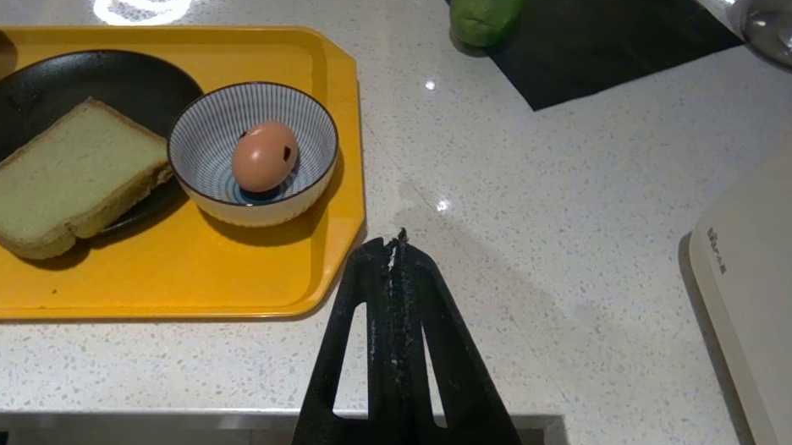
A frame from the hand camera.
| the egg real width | 50mm |
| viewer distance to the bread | 392mm |
